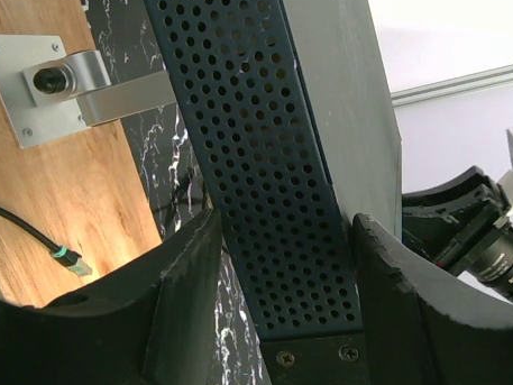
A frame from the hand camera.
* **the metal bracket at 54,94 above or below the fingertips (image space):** above
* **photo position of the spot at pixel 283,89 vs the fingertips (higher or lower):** higher
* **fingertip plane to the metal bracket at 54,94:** 9 in
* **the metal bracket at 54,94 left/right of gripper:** left
